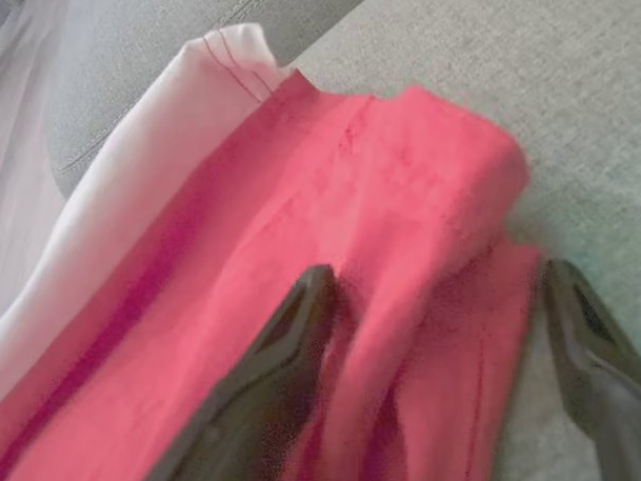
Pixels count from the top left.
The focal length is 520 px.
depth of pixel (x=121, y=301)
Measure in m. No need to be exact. Roughly 0.16 m
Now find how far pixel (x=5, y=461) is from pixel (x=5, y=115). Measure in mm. Roughly 2410 mm
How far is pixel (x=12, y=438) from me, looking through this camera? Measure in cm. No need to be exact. Roughly 16 cm
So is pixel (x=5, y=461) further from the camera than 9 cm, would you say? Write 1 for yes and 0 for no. 1
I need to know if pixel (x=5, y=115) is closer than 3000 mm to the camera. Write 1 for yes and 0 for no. 1
